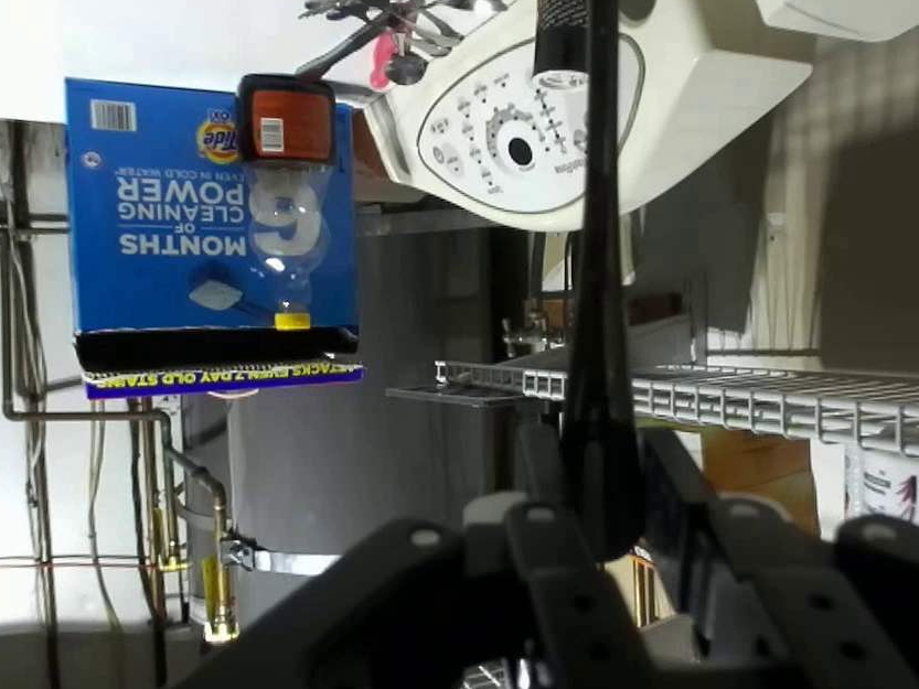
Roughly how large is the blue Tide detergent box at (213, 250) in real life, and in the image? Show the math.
Actual size ≈ 31.6 cm
Opposite edges: (207, 92), (219, 390)
Apparent size = √((219 - 207)² + (390 - 92)²) = 298 px
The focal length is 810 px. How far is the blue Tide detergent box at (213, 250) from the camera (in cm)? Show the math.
Distance from the camera = focal length · actual size / apparent size = 810 · 31.6 / 298 = 85.9 cm
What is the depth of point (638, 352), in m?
0.99
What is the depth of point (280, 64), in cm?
77.1
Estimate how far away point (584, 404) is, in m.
0.16
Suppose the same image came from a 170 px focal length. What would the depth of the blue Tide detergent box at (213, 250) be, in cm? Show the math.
Distance from the camera = focal length · actual size / apparent size = 170 · 31.6 / 298 = 18.0 cm
